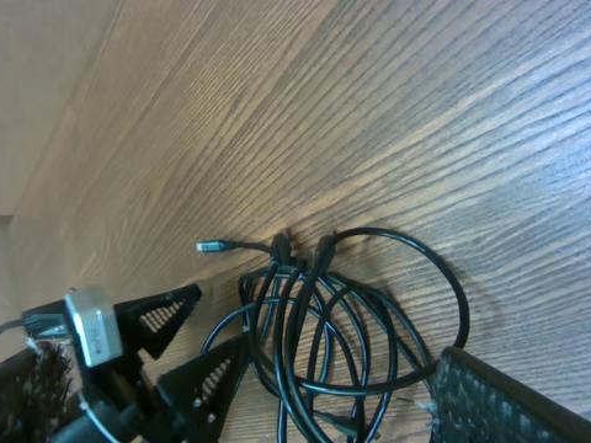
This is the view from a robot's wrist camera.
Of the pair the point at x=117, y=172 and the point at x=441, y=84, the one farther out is the point at x=117, y=172.
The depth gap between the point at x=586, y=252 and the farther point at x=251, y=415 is 16 cm.
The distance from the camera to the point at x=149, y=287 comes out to 47 cm.
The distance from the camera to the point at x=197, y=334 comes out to 41 cm.
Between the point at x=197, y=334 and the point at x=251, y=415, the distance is 10 cm.
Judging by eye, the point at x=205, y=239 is 39 cm from the camera.
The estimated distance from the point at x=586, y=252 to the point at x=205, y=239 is 30 cm.
